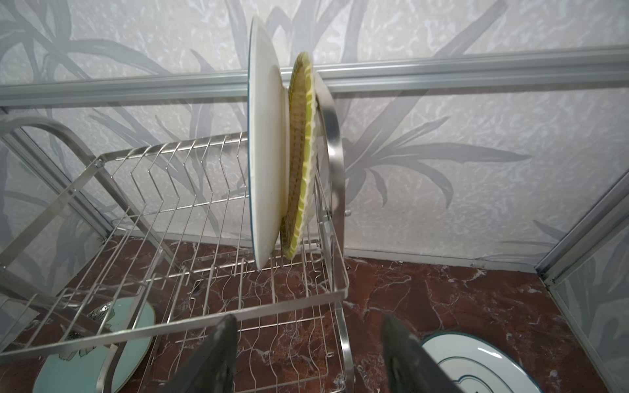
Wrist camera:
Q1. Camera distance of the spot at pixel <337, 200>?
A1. 0.187 m

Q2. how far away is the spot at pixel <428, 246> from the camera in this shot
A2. 0.537 m

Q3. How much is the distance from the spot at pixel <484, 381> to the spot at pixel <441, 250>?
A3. 0.244 m

